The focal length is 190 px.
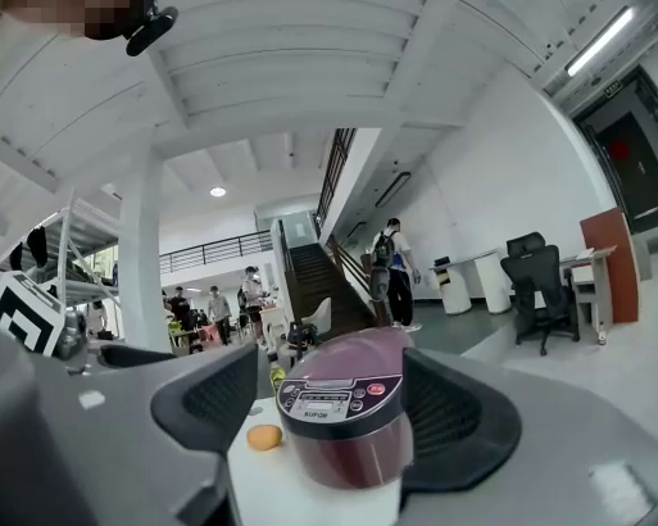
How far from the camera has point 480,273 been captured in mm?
2020

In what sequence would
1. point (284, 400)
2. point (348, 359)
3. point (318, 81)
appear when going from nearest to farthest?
1. point (284, 400)
2. point (348, 359)
3. point (318, 81)

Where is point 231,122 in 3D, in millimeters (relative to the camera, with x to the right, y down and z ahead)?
(-820, -1171, 1286)

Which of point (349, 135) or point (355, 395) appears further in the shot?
point (349, 135)

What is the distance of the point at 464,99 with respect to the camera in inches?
63.93

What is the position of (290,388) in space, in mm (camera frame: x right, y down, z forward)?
(-65, 216, 298)

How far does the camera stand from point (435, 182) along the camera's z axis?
2.781 meters

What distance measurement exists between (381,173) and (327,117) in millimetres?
1917

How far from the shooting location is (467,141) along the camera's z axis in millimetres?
1968

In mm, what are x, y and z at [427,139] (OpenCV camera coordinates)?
(1478, -1830, 2376)

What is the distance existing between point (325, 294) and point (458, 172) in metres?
3.534

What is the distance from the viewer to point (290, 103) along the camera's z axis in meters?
1.394

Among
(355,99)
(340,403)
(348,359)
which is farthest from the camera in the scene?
(355,99)

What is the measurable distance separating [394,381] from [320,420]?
4.45 inches

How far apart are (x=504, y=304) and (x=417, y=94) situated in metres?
2.594

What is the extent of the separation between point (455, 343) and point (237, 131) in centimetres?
290.1

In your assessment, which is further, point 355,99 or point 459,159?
point 459,159

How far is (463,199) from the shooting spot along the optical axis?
7.761 feet

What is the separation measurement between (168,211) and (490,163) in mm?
9267

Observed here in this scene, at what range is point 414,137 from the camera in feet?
7.623

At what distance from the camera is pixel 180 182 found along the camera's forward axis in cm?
563.7

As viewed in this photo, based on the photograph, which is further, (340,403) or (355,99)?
(355,99)

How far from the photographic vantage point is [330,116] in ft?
4.886
